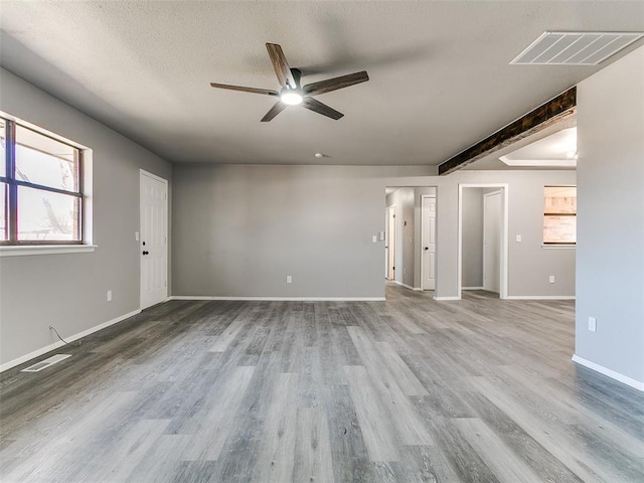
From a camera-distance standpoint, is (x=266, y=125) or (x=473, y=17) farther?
(x=266, y=125)

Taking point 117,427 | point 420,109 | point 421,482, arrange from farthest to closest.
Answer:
point 420,109
point 117,427
point 421,482

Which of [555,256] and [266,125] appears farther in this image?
[555,256]

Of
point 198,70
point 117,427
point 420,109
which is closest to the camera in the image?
point 117,427

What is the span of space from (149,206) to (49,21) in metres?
3.11

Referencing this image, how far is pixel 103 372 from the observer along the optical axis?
235 centimetres

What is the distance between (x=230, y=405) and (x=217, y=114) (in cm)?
277

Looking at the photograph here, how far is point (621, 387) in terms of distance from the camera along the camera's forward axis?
215 centimetres

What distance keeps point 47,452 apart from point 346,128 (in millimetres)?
3585

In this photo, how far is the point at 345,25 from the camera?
1.85m

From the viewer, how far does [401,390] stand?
2084 mm

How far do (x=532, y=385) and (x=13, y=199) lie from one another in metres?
4.40

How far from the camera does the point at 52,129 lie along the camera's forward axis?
9.31 feet

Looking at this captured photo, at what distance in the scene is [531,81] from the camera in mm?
2500

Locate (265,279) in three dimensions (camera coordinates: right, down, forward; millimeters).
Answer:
(-1027, 682, 5367)

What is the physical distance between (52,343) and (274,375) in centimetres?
227

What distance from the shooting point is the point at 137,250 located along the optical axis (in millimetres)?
4293

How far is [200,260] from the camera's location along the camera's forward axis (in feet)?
17.6

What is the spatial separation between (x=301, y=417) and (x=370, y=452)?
47 centimetres

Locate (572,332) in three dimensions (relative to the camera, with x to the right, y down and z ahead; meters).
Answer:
(2.89, 1.05, 3.44)

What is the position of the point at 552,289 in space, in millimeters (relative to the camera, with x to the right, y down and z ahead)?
(4306, 891, 5539)

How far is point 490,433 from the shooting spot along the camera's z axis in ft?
5.36
